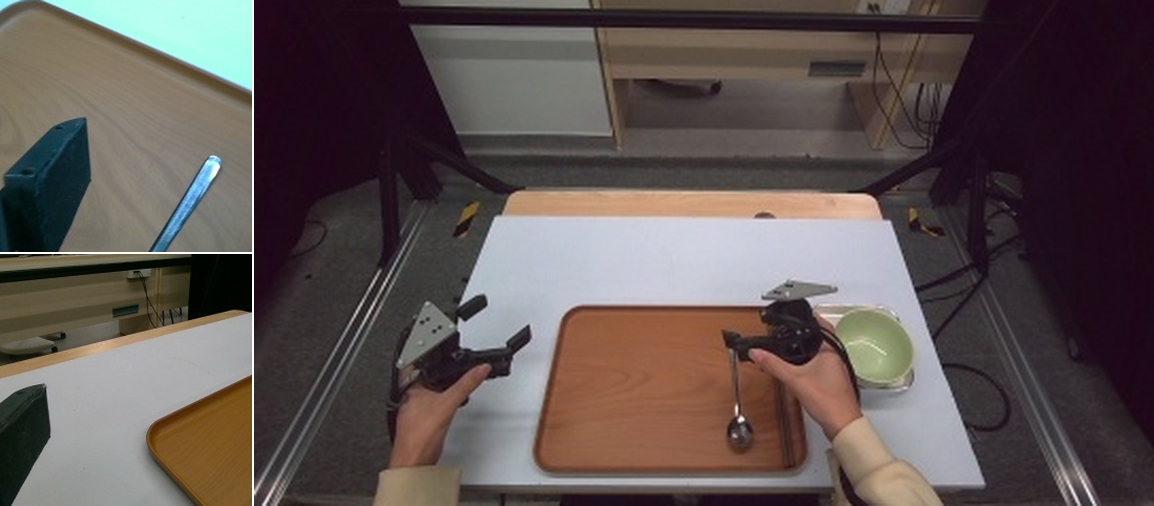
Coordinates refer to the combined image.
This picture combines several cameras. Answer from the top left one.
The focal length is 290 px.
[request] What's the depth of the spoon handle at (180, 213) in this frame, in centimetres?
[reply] 16.9 centimetres, roughly.
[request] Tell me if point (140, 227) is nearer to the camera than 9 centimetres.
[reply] No
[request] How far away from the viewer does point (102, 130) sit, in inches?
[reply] It's 8.6 inches away.
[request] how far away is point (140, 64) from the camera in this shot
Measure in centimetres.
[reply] Maybe 24.0 centimetres.
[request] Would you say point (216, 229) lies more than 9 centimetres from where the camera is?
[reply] Yes
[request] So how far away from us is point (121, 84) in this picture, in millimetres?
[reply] About 234 millimetres from the camera.
